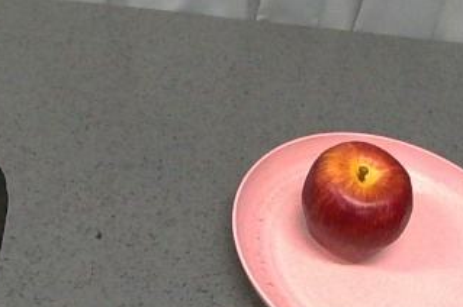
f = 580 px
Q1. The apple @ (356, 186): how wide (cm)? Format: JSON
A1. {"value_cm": 7.7}

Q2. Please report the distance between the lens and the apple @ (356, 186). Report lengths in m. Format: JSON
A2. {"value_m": 0.408}

